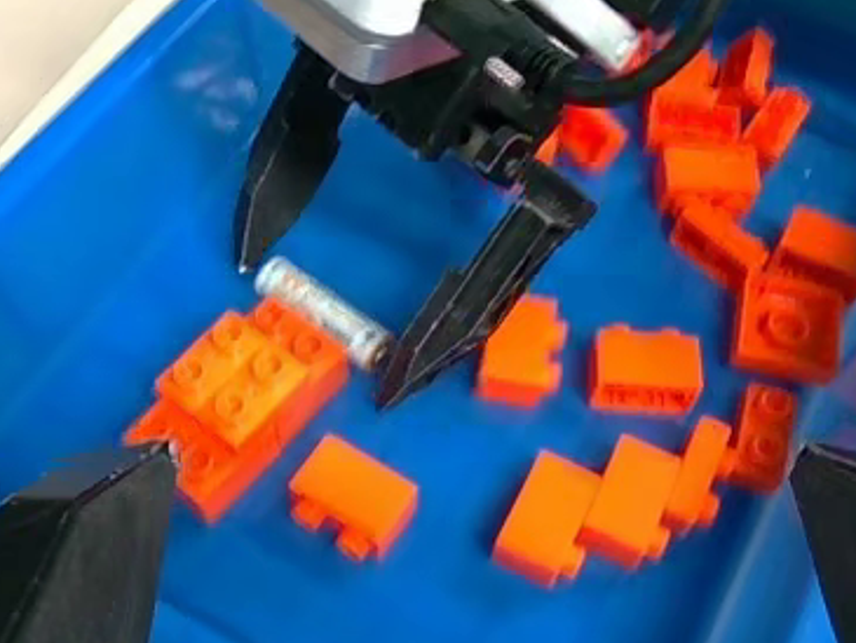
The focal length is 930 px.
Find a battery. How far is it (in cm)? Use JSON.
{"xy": [317, 306], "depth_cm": 26.3}
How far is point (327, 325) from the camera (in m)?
0.26
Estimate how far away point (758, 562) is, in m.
0.23
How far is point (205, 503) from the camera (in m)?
0.24
